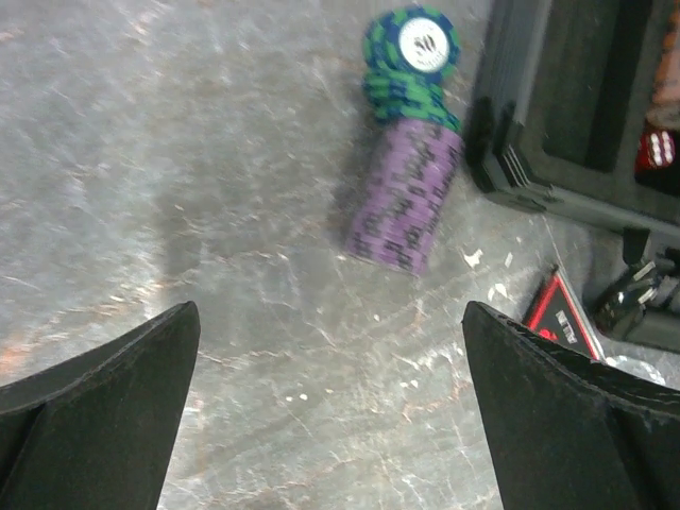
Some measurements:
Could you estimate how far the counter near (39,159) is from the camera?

20.3 centimetres

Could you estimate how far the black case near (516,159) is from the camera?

20.3 centimetres

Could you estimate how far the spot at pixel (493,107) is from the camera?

22.2 centimetres

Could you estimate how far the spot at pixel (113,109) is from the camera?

20.9 centimetres

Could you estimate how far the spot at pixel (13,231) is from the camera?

20.1 centimetres

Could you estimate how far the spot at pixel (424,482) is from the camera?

25.2 centimetres

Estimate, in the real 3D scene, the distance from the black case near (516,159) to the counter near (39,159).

21.2 centimetres

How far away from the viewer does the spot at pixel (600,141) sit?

22.6 centimetres

